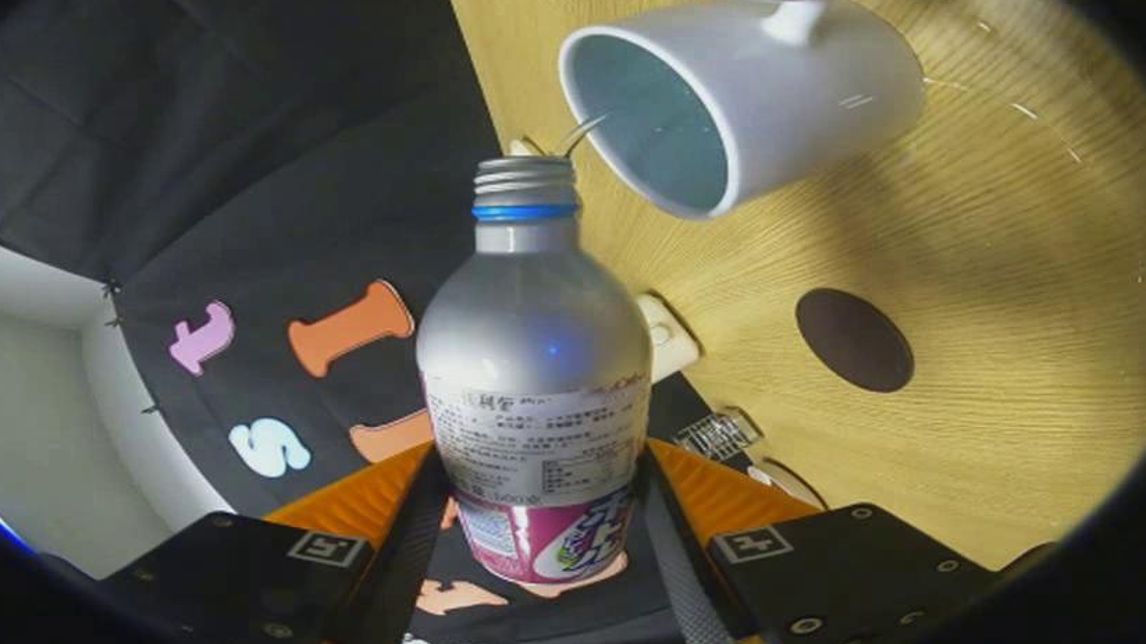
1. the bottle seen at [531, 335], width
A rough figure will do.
6 cm
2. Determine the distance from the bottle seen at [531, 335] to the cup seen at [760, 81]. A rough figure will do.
8 cm
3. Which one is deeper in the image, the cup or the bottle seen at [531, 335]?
The bottle
